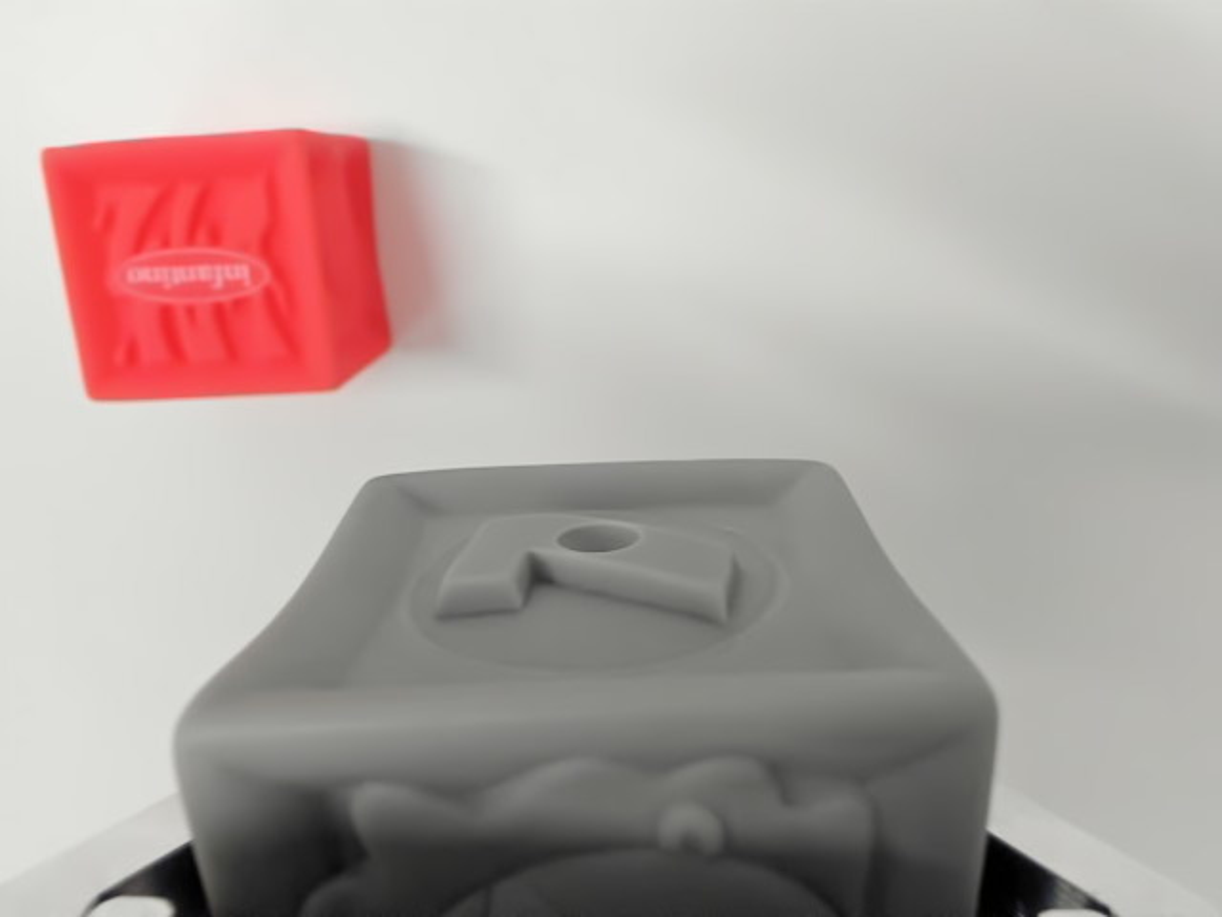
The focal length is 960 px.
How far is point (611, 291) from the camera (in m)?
0.256
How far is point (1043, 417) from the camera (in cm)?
26.6
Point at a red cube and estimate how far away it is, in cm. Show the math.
Pixel: (218, 256)
Edges: (65, 275), (375, 254)
Size in pixels = √((375 − 65)² + (275 − 254)²) = 311 px
Physical size ≈ 6.8 cm
Depth = focal length × physical size / size in pixels = 960 × 6.8 / 311 = 21.0 cm
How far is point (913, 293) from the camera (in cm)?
25.6
